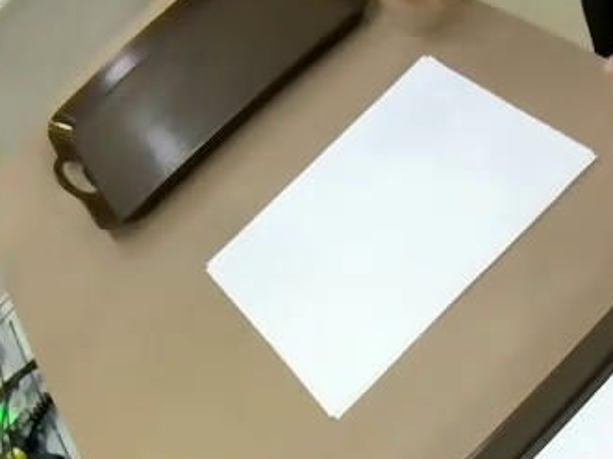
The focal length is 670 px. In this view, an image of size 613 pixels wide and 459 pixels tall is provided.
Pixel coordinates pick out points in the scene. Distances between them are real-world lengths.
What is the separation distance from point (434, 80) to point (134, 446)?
437 mm

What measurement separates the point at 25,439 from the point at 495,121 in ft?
2.167

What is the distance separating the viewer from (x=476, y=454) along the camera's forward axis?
1.364 feet

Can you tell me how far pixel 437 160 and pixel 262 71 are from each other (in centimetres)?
26.2

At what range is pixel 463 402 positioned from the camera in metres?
0.450

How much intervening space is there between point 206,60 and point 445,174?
378 millimetres

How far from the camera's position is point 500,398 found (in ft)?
1.442

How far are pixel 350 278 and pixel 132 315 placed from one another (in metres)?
0.233

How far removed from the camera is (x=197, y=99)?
0.764 meters

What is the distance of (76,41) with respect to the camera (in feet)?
9.739

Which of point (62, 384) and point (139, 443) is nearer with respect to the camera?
point (139, 443)

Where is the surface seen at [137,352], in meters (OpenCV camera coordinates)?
(-0.161, 0.114, 0.613)

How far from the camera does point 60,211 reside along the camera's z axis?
789 millimetres

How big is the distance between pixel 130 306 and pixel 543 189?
40.4 centimetres

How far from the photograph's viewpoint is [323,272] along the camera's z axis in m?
0.563

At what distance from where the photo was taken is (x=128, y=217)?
2.243 ft

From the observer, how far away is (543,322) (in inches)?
17.84

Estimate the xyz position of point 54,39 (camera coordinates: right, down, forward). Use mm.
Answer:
(-1268, -960, 3112)

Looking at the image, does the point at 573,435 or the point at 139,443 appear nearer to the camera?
the point at 573,435

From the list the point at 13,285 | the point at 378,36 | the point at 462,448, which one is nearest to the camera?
the point at 462,448

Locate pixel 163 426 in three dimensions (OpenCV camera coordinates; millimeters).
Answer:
(-127, 169, 556)

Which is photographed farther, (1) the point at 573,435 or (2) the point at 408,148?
(2) the point at 408,148

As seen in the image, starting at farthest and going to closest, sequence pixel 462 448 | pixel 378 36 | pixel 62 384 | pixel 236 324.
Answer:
pixel 378 36, pixel 62 384, pixel 236 324, pixel 462 448
